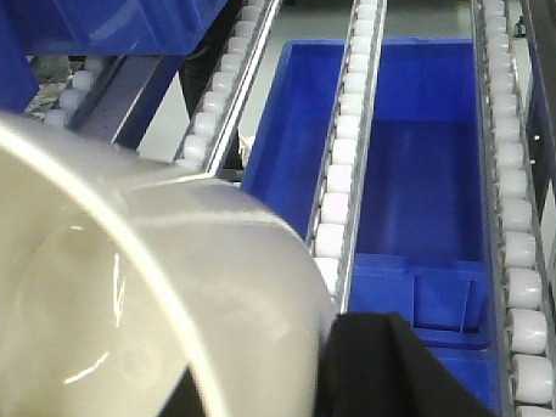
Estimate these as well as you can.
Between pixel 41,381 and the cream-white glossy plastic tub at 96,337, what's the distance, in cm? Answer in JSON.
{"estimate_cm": 1.8}
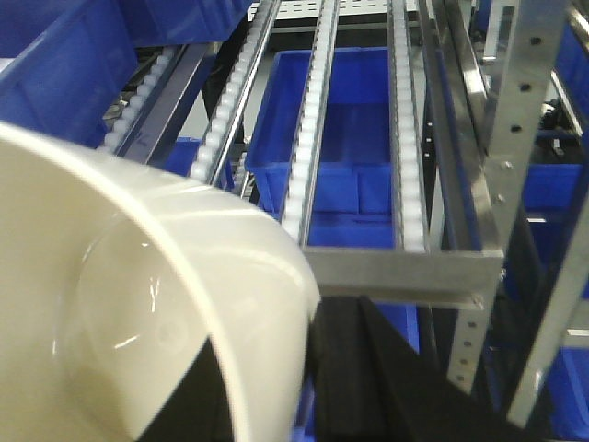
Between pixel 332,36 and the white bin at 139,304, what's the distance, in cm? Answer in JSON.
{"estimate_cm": 81.3}
